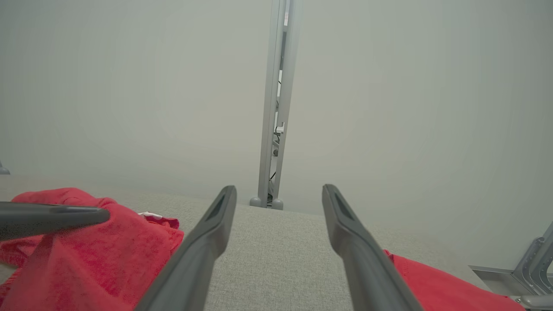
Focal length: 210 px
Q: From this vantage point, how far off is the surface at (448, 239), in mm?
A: 725
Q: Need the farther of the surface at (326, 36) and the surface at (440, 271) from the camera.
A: surface at (326, 36)
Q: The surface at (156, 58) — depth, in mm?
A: 606
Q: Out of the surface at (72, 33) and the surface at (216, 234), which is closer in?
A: surface at (216, 234)
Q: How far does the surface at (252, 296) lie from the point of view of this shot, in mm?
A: 234
